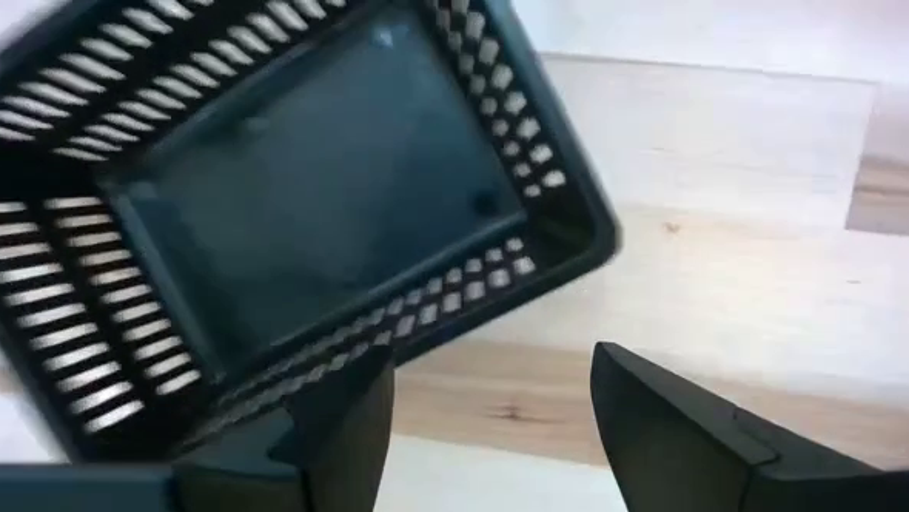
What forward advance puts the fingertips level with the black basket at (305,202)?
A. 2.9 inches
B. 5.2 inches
A
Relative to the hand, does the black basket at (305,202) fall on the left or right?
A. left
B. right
A
